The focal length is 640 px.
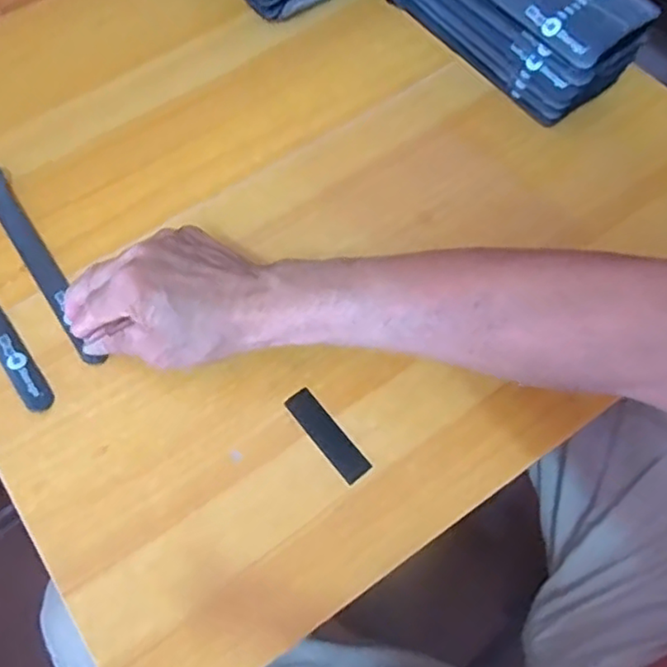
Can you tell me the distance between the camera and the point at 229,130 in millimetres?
528

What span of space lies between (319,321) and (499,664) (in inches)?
14.93

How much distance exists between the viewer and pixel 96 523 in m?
0.380

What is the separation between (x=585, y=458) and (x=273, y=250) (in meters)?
0.314

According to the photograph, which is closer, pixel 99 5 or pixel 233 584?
pixel 233 584

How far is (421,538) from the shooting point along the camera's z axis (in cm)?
38.8

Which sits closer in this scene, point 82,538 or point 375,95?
point 82,538

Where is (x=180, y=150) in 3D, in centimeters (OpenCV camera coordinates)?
(-12.7, -14.8, 52.0)

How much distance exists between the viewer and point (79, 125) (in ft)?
1.739

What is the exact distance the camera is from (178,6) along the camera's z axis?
2.130 feet

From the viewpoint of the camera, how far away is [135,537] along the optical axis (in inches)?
14.94

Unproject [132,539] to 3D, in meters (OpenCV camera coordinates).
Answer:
(-0.124, 0.127, 0.379)

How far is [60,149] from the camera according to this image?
20.33 inches

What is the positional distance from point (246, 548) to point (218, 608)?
0.038 m

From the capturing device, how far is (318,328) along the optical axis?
0.378 m

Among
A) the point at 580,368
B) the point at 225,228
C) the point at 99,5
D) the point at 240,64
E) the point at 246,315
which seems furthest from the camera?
the point at 99,5

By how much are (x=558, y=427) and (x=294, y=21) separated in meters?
0.420

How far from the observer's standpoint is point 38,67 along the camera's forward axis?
1.975 ft

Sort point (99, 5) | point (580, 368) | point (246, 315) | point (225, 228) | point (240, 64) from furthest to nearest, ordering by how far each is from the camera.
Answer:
1. point (99, 5)
2. point (240, 64)
3. point (225, 228)
4. point (246, 315)
5. point (580, 368)

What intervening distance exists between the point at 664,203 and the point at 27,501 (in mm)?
508

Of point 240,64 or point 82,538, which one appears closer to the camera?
point 82,538

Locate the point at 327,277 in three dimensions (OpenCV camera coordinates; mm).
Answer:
(-5, -32, 381)

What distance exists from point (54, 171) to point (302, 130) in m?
0.205
